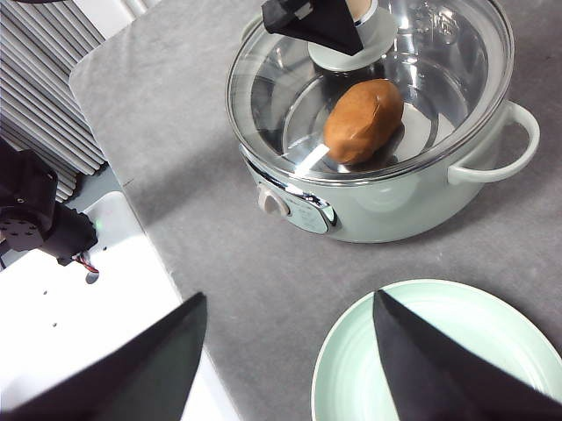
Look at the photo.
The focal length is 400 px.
[INFO] far object the surface at (408,396) vs the surface at (385,110): The surface at (385,110)
[INFO] the surface at (230,363) distance to camera: 40.1cm
[INFO] depth of the surface at (509,46): 30.4cm
[INFO] estimated 3D distance, the surface at (109,209) to the surface at (385,110): 38.8cm
[INFO] the surface at (43,368) distance to camera: 46.2cm
[INFO] the surface at (109,209) depth estimate: 54.3cm
[INFO] the surface at (138,360) depth estimate: 8.3cm
[INFO] the surface at (230,363)–the surface at (138,360) distance: 34.2cm
